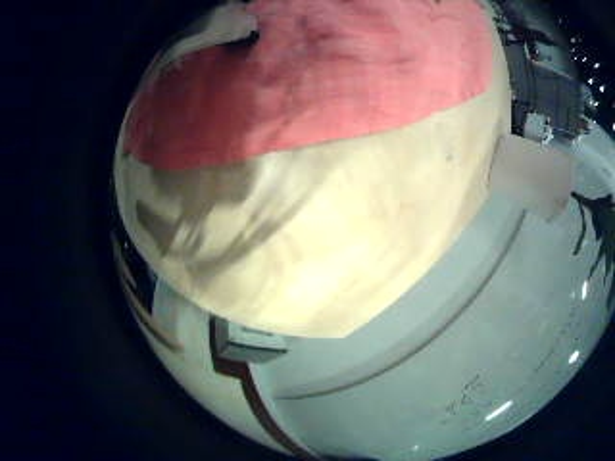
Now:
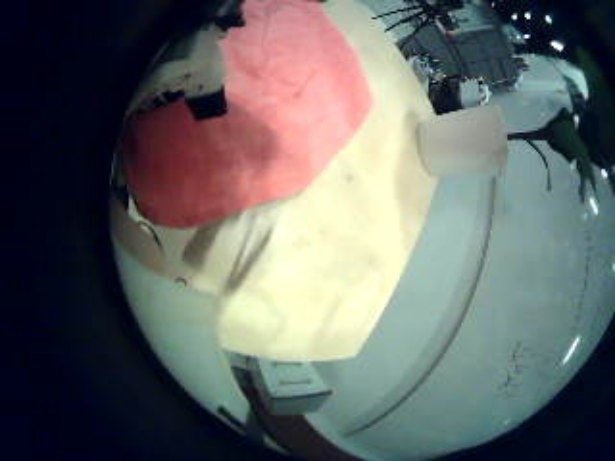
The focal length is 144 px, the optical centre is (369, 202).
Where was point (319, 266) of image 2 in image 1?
[375, 244]
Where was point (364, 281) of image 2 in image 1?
[398, 270]
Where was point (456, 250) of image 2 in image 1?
[462, 266]
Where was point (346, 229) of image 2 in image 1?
[418, 212]
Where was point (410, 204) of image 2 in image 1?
[465, 208]
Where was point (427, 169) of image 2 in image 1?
[489, 182]
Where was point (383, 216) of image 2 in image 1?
[446, 211]
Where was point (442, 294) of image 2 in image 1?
[432, 301]
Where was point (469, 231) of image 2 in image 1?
[481, 254]
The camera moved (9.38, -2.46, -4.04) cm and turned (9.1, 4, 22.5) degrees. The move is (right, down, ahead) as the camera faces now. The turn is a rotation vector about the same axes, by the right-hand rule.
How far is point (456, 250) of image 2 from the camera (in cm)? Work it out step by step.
Match in image 1: (462, 266)
Lens distortion: too large to triangulate
Estimated depth ≈ 67.5 cm
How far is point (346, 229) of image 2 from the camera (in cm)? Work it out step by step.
Match in image 1: (418, 212)
Lens distortion: small
Without the rotation = (418, 212) rotated by (-9.1, -4, -22.5) degrees = (412, 217)
Disparity in x = 412 - 346 = 66 px
Pixels from centre = 412 - 369 = 43 px
Depth = (focal length * move right - pixels from centre * move ahead) / disparity = (144 * 9.38 - 43 * (-4.04)) / 66 = (1350.72 - (-173.72)) / 66 = 1524.44 / 66 = 23.1 cm
